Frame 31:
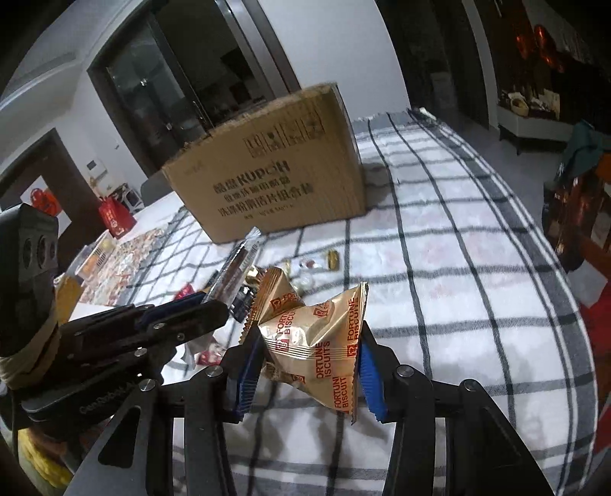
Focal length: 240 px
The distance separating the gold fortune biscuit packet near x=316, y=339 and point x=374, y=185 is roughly 26.7 centimeters.
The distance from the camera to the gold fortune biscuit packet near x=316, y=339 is 10.0 centimeters.
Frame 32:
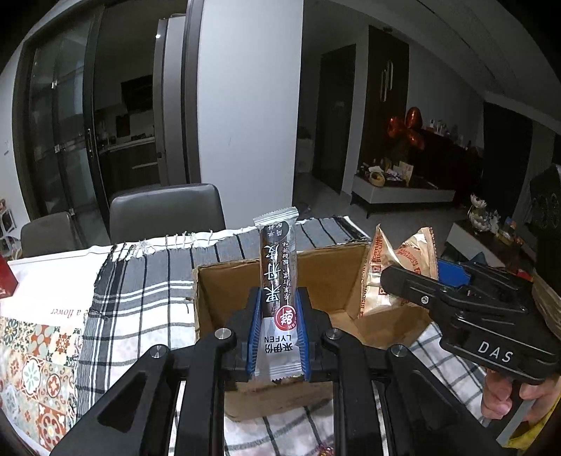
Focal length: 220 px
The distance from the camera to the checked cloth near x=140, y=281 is 39.5 centimeters.
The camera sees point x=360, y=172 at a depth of 226.5 centimeters.
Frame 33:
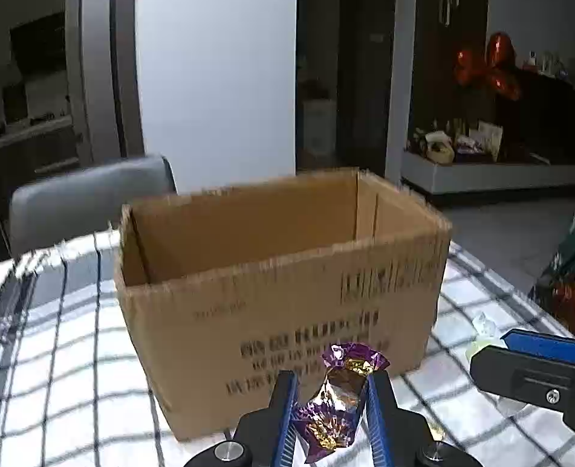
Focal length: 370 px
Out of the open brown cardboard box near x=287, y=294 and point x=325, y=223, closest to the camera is the open brown cardboard box near x=287, y=294.
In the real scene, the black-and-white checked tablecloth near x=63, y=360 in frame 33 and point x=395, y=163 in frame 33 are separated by 269.7 centimeters, point to point.
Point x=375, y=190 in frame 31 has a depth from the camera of 29.9 centimeters.
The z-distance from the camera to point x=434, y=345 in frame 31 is 14.6 centimeters.
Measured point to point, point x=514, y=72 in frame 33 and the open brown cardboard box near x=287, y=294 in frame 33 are 300.9 centimeters apart.
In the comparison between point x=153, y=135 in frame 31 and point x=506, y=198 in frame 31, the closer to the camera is point x=506, y=198 in frame 31.
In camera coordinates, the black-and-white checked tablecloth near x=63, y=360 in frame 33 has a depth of 34.4 centimeters.
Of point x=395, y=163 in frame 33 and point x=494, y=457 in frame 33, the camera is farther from point x=395, y=163 in frame 33.
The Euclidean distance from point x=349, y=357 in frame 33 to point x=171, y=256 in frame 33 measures 25.3 centimeters.
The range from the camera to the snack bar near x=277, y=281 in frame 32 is 12.0 centimeters.
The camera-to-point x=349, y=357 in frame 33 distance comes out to 12.6 centimeters.
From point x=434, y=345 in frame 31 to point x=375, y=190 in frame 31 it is 22.0 centimeters.
